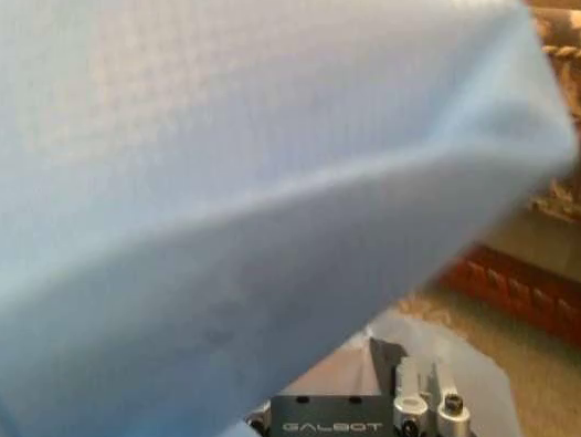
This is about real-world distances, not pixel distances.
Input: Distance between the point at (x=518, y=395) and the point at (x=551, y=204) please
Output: 28.4 centimetres.
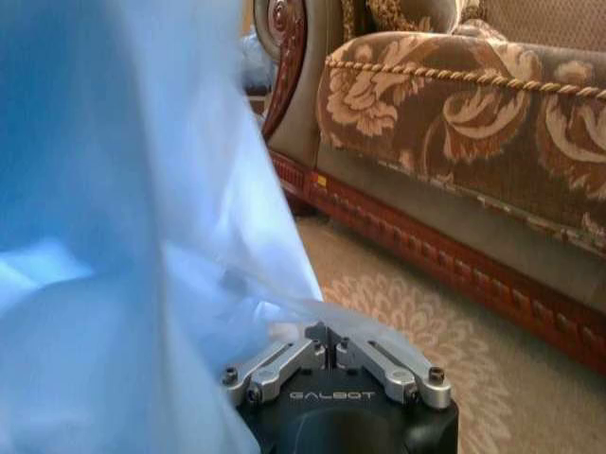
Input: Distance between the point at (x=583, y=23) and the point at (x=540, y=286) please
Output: 91.0 centimetres.
